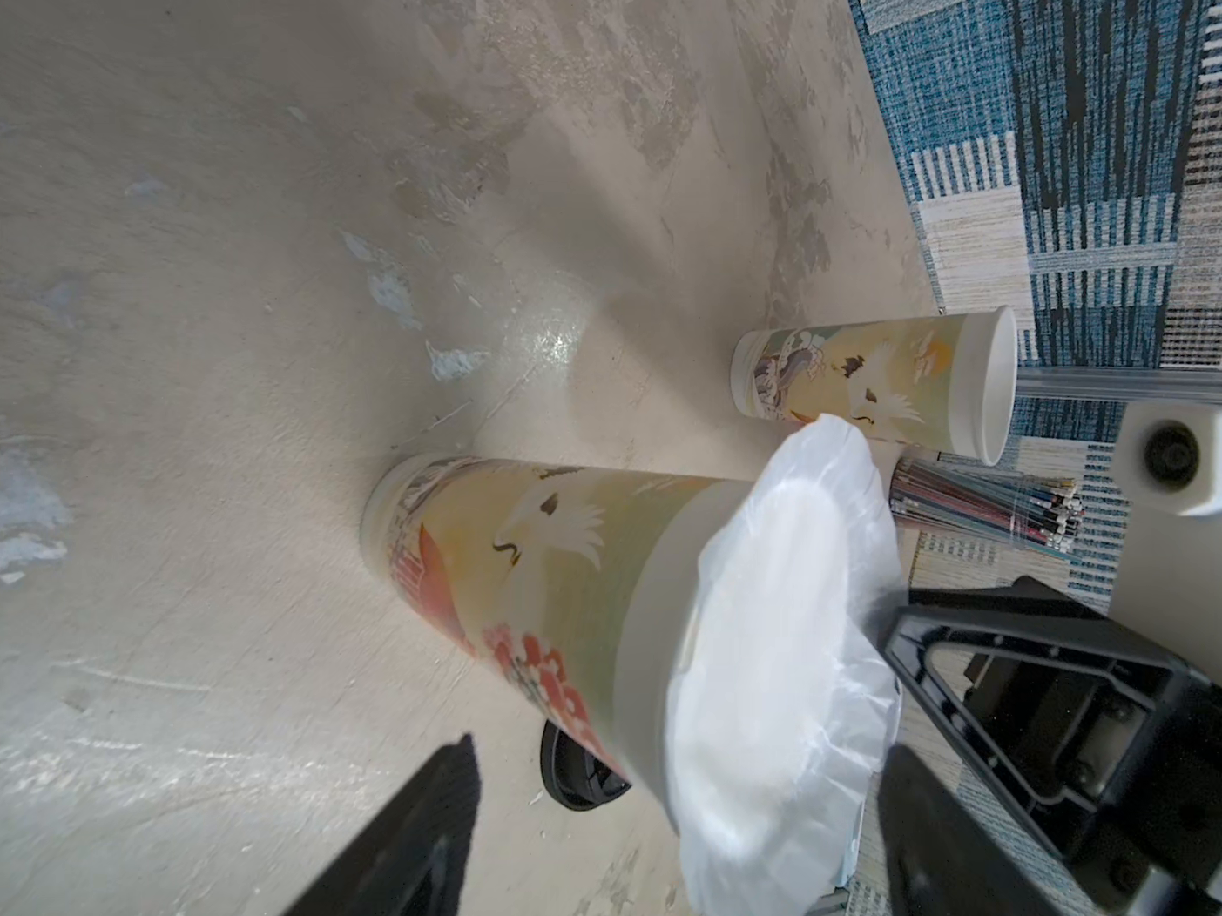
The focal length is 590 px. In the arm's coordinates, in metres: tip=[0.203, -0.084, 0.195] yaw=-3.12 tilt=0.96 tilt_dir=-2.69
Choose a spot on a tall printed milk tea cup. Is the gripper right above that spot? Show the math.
Tall printed milk tea cup: pixel (559, 566)
Where the gripper would land: (267, 563)
Error right in the picture ~ 0.020 m
Error up in the picture ~ 0.019 m
Picture right, in the arm's axes = (cos(yaw), sin(yaw)) = (cos(-3.12), sin(-3.12)) = (-1.000, -0.022)
Picture up, in the arm's axes = (-sin(yaw), cos(yaw)) = (0.022, -1.000)
Move = error right * picture right + error up * picture up = 0.020 * (-1.000, -0.022) + 0.019 * (0.022, -1.000) = (-0.020, -0.019) m
New position = tip + move = (0.203, -0.084) + (-0.020, -0.019) = (0.183, -0.103) m
Length of the move = sqrt((-0.020)**2 + (-0.019)**2) = 0.028 m
Lined up (within 0.02 m)? 0.028 >= 0.02, so no
